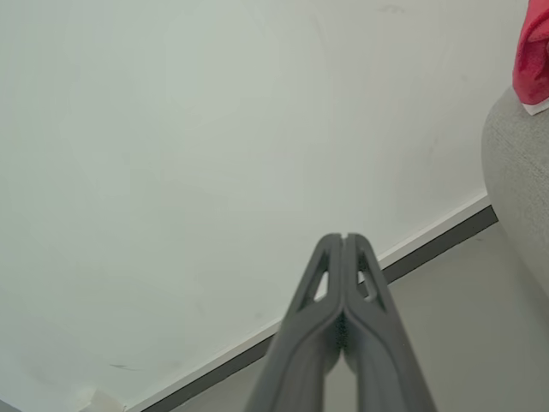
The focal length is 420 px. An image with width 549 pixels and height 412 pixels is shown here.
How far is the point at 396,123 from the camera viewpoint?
66.7 centimetres

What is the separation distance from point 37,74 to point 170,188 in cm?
25.3

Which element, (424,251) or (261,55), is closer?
(261,55)

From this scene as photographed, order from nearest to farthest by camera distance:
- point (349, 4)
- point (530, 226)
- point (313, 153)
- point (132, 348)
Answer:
point (530, 226) → point (349, 4) → point (313, 153) → point (132, 348)

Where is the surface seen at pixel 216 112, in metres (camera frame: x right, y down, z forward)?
(-0.090, -0.147, 0.692)

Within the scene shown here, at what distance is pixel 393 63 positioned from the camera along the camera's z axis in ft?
2.04

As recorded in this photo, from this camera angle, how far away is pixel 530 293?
0.58 m

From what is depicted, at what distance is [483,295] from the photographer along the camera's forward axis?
0.65 m

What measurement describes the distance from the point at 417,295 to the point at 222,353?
1.512 feet

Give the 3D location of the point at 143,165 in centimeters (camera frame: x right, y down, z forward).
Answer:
(-21.7, -6.7, 75.1)

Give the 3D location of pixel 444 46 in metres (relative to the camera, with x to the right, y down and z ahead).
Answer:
(0.252, -0.241, 0.602)

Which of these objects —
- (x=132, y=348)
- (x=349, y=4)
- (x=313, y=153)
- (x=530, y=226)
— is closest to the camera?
(x=530, y=226)

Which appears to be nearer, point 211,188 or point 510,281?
point 510,281

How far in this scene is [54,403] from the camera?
1.08m

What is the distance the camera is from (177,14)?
62.8 cm

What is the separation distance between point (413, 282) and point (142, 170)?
1.756 ft

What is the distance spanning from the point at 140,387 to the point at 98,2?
82.0cm

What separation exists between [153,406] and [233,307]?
1.221ft

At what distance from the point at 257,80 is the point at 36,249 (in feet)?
1.76

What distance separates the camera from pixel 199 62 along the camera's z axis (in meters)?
0.66

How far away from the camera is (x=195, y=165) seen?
2.430ft

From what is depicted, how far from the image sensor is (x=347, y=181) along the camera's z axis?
2.378ft
